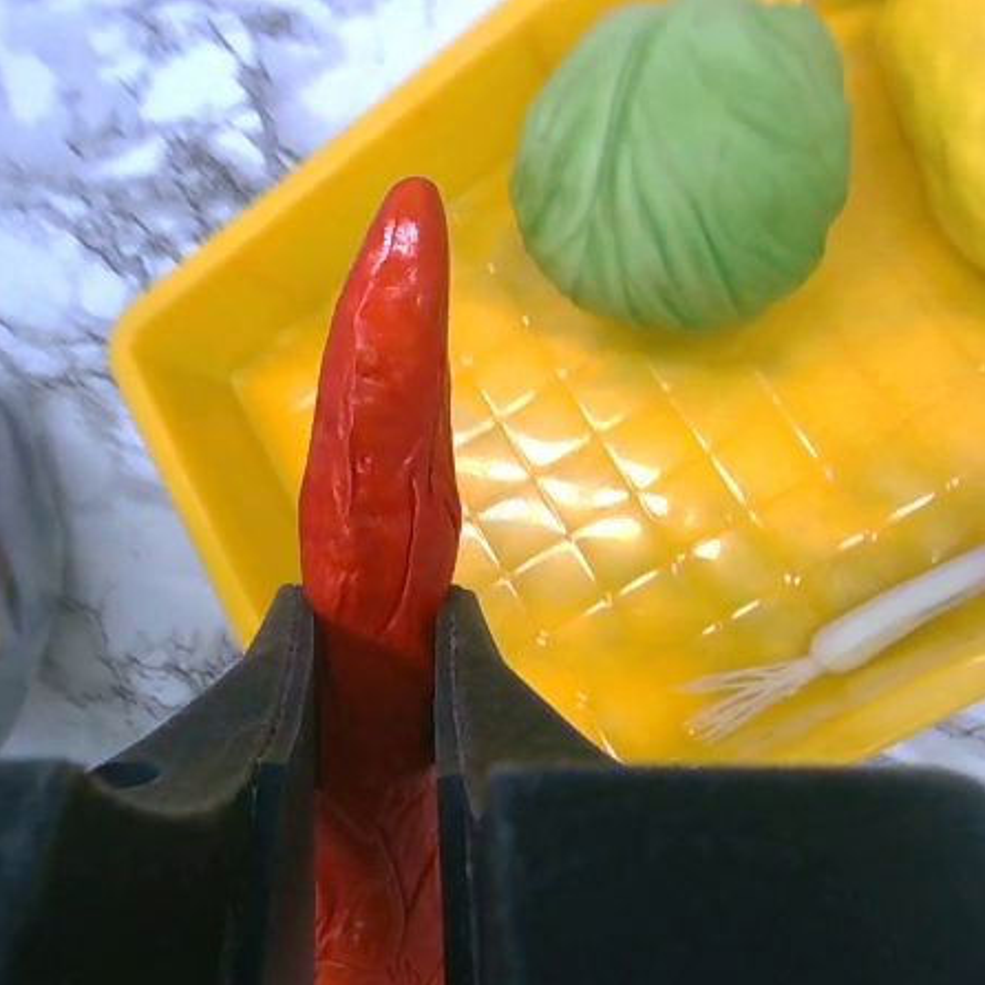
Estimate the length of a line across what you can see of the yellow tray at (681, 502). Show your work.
Real size ≈ 24.1 cm
Opposite edges: (385, 105), (891, 741)
Size in pixels = √((891 - 385)² + (741 - 105)²) = 813 px
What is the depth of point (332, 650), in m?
0.113
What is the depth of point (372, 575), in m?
0.127
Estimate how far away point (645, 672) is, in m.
0.295
